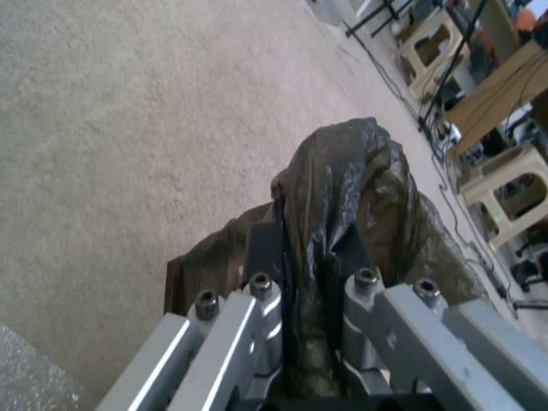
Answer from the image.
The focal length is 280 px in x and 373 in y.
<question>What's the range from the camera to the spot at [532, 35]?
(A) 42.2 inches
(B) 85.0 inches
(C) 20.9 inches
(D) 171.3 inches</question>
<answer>B</answer>
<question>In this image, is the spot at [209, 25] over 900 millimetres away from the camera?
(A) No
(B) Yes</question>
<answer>A</answer>
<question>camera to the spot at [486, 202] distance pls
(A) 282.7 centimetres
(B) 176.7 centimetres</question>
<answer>B</answer>
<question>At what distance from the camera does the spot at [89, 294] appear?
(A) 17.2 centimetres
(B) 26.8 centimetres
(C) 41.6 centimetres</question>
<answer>B</answer>
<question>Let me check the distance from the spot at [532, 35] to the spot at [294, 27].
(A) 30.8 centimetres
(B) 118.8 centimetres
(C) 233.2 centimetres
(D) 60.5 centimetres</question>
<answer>C</answer>
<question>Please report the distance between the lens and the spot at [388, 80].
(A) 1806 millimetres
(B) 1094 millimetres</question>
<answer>A</answer>
